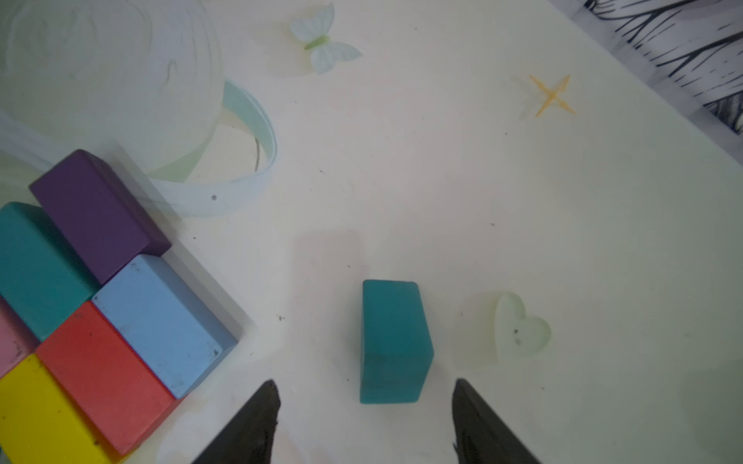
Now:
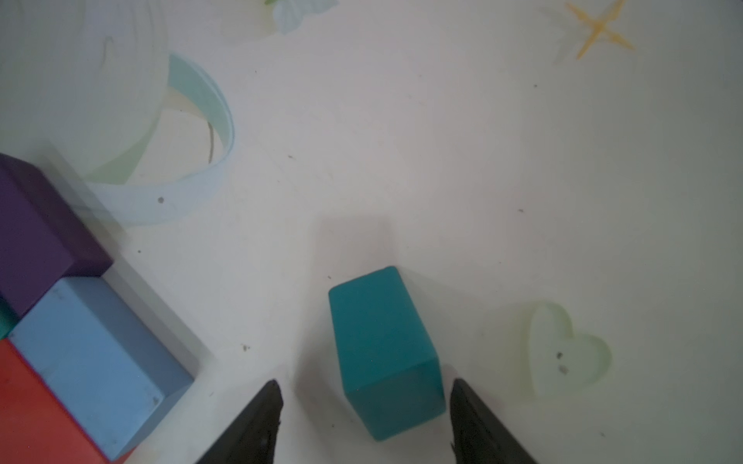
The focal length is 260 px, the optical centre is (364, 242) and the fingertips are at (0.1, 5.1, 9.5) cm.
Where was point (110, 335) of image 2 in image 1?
[179, 301]
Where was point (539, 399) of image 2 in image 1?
[499, 362]
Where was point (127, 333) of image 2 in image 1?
[189, 300]
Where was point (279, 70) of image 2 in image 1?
[314, 102]
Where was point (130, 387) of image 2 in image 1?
[195, 341]
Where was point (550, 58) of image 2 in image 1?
[517, 114]
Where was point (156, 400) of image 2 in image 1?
[216, 352]
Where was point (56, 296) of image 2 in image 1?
[134, 268]
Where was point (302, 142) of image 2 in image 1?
[331, 160]
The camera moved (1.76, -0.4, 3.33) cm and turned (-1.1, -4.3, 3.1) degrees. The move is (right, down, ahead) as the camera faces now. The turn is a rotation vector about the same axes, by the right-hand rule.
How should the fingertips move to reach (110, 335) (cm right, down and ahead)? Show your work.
In image 1: (179, 301)
Lens distortion: small
Without the rotation = (179, 301) rotated by (1.1, 4.3, -3.1) degrees = (211, 302)
Disparity in x = 211 − 110 = 101 px
Pixels from centre = 211 − 364 = -153 px
Depth = (focal length × move right − pixels from centre × move ahead) ÷ disparity = (260 × 1.76 − (-153) × 3.33) ÷ 101 = (457.6 − (-509.49)) ÷ 101 = 967.09 ÷ 101 = 9.6 cm
Right of the camera ≈ -9.4 cm
Down from the camera ≈ 3.2 cm
Offset = (right, down, depth) − fingertips = (-9.4, 3.2, 9.6) − (0.1, 5.1, 9.5) = (-9.5, -1.9, 0.1) cm
Would closing now pinch that exact spot? no
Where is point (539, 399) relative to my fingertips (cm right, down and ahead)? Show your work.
In image 1: (499, 362)
Lens distortion: small
Without the rotation = (499, 362) rotated by (1.1, 4.3, -3.1) degrees = (530, 353)
Disparity in y = 353 − 399 = -46 px
Pixels from centre = 353 − 242 = 111 px
Depth = (focal length × move down − pixels from centre × move ahead) ÷ disparity = (260 × (-0.4) − 111 × 3.33) ÷ (-46) = (-104 − 369.63) ÷ (-46) = -473.63 ÷ (-46) = 10.3 cm
Right of the camera ≈ 6.9 cm
Down from the camera ≈ 5.8 cm
Offset = (right, down, depth) − fingertips = (6.9, 5.8, 10.3) − (0.1, 5.1, 9.5) = (6.8, 0.7, 0.8) cm
Would closing now pinch that exact spot? no
